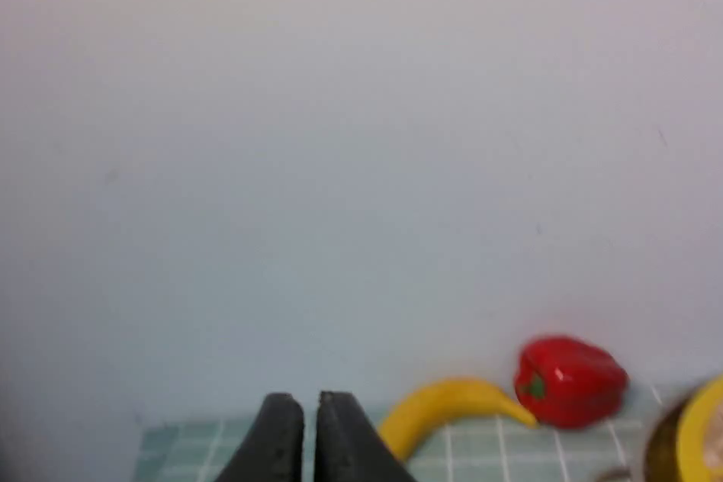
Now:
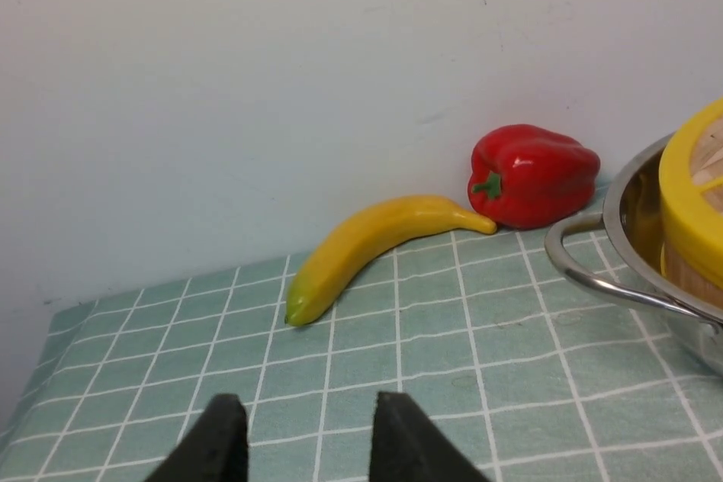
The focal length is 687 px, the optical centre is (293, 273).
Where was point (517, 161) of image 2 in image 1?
[558, 373]
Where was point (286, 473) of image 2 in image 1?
out of view
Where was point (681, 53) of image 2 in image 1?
[707, 299]
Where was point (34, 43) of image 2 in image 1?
[169, 231]
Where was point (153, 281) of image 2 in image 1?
[232, 417]
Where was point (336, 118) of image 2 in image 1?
[409, 312]
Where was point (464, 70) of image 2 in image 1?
[522, 290]
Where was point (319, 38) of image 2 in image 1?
[404, 253]
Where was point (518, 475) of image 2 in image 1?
out of view
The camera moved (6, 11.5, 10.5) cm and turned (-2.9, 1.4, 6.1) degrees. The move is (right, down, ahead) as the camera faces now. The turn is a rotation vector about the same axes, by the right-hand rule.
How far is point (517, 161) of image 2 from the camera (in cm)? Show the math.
Same point in image 1: (558, 373)
Lens distortion: small
With the camera's turn undone = (558, 373) rotated by (2.9, -1.4, -6.1) degrees = (545, 310)
Disparity in y = 310 − 161 = 149 px
Pixels from centre = 310 − 273 = 37 px
Depth = (focal length × move down − pixels from centre × move ahead) ÷ disparity = (687 × 11.5 − 37 × 10.5) ÷ 149 = (7900.5 − 388.5) ÷ 149 = 7512 ÷ 149 = 50.4 cm
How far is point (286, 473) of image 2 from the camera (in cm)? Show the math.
Same point in image 1: out of view, so can't triangulate
Depth by eye ≈ 38.0 cm
